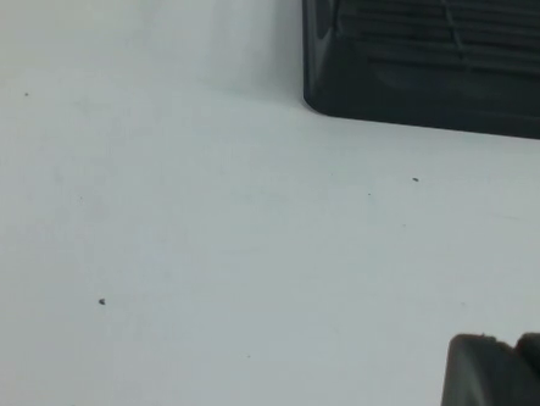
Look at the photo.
**From where the camera sits, does the spot at pixel [354, 29] lie nearer than the spot at pixel [11, 343]? Return JSON.**
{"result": false}

**Going by depth from the camera, is the spot at pixel [21, 401] the nearer one relative to the spot at pixel [278, 167]? Return JSON.**
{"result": true}

**Could you figure out which of the spot at pixel [146, 324] and the spot at pixel [387, 129] is farther away? Return JSON.**
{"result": "spot at pixel [387, 129]"}

**camera to the spot at pixel [383, 393] distance pls
Measure in mm. Return JSON.**
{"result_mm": 273}

**Kindly provide the distance between the spot at pixel [11, 343] and the spot at pixel [21, 401]. Measure in mm. Return JSON.**
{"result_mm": 28}

